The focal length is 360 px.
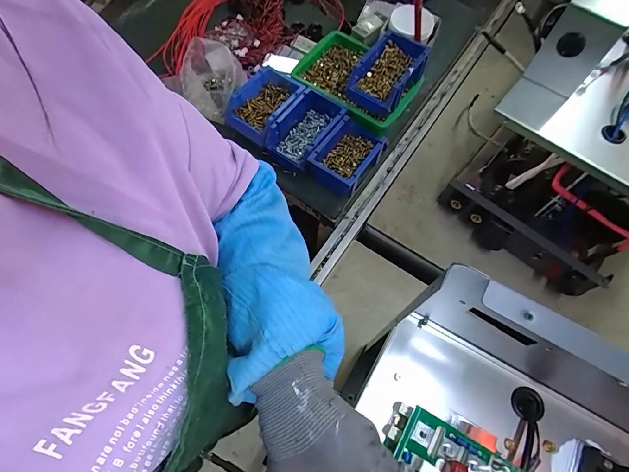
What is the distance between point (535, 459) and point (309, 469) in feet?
0.69

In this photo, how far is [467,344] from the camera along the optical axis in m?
0.36

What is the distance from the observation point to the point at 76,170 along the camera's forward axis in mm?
172

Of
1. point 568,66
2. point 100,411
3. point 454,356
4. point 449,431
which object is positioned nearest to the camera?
point 100,411

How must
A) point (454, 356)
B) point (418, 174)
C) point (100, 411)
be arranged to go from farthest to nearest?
1. point (418, 174)
2. point (454, 356)
3. point (100, 411)

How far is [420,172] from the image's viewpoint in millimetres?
812

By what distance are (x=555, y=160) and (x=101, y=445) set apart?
0.69m

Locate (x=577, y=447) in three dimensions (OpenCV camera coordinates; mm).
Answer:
(241, 193, 326)

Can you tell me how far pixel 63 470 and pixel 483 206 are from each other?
677 mm

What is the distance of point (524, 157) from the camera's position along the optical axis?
63.3 centimetres

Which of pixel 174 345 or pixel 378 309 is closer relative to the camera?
pixel 174 345

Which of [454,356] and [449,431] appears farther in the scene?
[454,356]

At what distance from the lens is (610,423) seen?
326 millimetres

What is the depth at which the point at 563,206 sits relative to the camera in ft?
2.04

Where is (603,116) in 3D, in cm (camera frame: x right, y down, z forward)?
(50.8, -21.0, 62.7)

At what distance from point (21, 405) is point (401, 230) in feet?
2.13

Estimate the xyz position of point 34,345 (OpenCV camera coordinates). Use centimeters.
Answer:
(-12.6, 4.9, 16.0)

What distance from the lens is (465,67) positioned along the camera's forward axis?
955 millimetres

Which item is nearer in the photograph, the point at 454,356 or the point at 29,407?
the point at 29,407

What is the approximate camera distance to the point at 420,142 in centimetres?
84.5

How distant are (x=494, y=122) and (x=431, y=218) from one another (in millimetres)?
293

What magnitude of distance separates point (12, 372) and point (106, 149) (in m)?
0.11

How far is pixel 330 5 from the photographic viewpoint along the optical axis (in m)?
0.95
